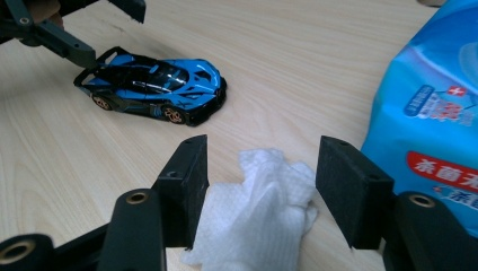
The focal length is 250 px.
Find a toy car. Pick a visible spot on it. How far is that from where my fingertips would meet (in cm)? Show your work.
Where the fingertips would meet: pixel (258, 149), depth ~ 11.2 cm
Toy car: pixel (169, 89), depth ~ 22.1 cm
Ahead = object depth - fingertip depth = 22.1 - 11.2 = 10.9 cm
Right of the fingertips ~ -7.1 cm
Down from the fingertips ~ -4.8 cm
Distance = sqrt(ahead**2 + right**2 + down**2) = sqrt(10.9**2 + (-7.1)**2 + (-4.8)**2) = 13.9 cm
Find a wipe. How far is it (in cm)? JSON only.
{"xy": [257, 216], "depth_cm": 12.7}
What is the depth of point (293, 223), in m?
0.139
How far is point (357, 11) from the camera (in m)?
0.297
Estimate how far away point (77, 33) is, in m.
0.407
